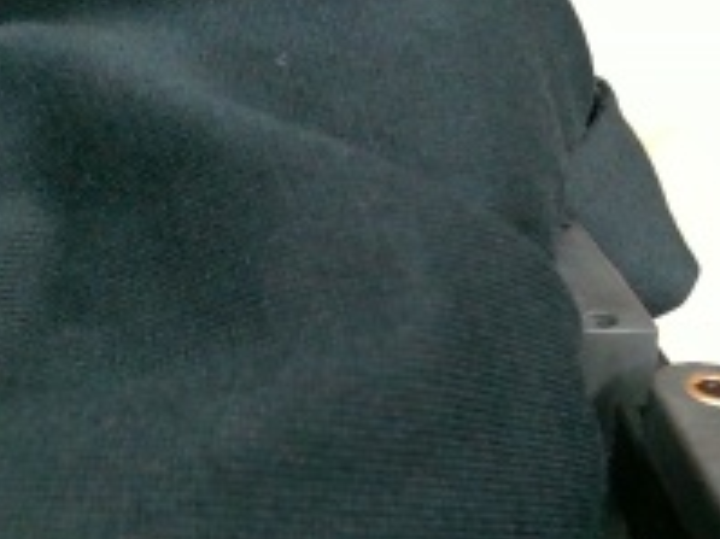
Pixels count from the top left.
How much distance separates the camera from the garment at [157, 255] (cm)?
7.7 centimetres
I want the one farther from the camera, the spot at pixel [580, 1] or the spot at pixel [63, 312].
The spot at pixel [580, 1]
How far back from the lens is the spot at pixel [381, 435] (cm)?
6.4 centimetres
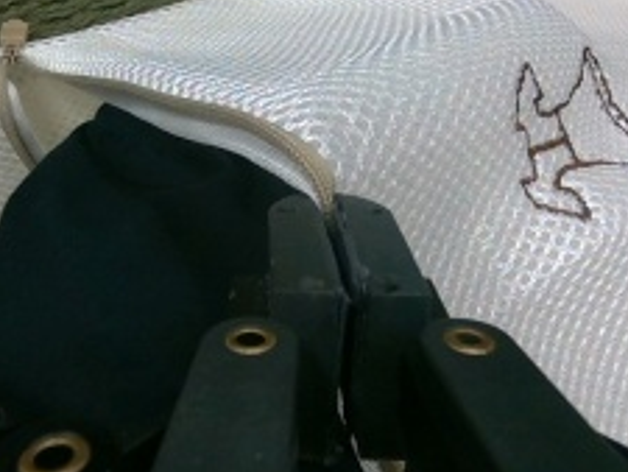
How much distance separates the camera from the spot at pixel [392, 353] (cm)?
8.0 centimetres
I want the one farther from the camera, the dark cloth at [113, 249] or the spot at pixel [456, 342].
The dark cloth at [113, 249]
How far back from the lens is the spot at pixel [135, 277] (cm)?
14.0 centimetres
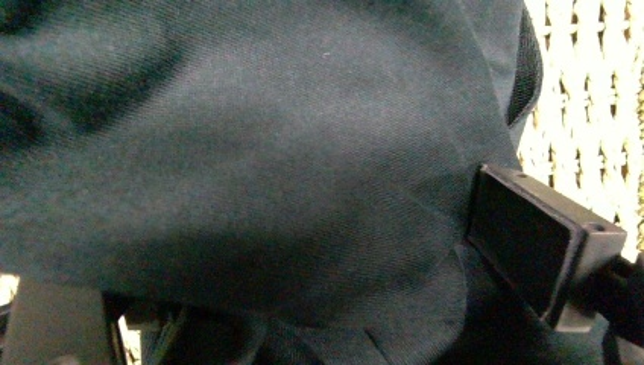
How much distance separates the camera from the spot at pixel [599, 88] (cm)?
11.9 centimetres
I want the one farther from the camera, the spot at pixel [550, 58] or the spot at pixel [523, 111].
The spot at pixel [550, 58]
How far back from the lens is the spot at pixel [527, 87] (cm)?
9.4 centimetres
